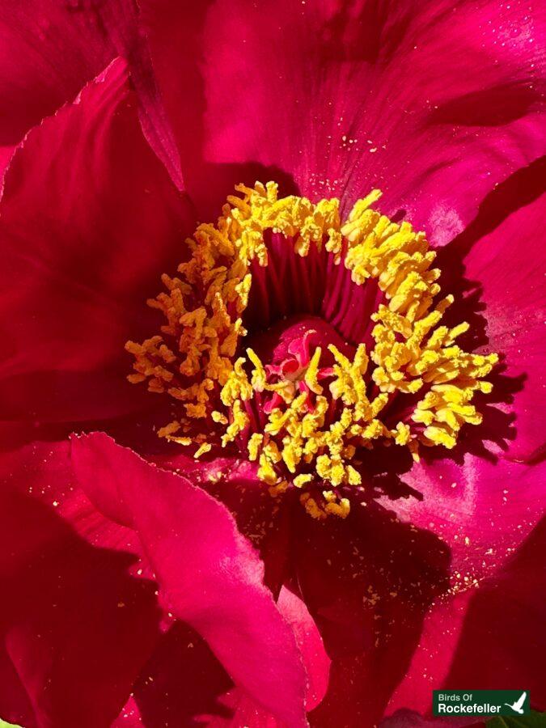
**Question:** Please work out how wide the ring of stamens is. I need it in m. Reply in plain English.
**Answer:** The width across the ring of stamens works out to 0.053 m.

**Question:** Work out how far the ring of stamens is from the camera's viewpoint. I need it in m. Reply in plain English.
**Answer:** The photo places the ring of stamens at a depth of 0.231 m.

